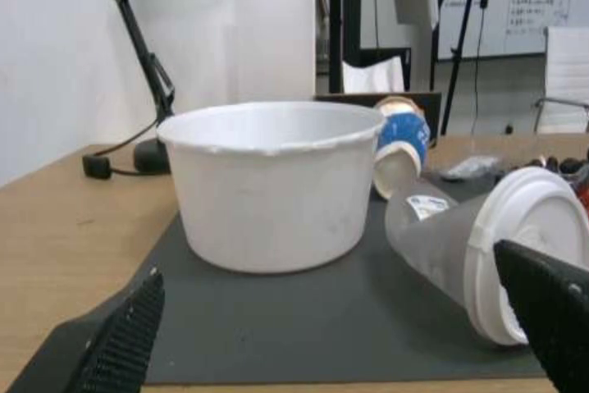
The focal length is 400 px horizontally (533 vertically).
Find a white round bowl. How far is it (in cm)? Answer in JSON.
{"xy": [272, 177], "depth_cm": 30.2}
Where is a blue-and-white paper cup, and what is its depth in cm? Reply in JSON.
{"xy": [400, 157], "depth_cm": 46.6}
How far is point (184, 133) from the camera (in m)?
0.43
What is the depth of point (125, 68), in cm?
79.1
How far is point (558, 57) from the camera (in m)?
2.01
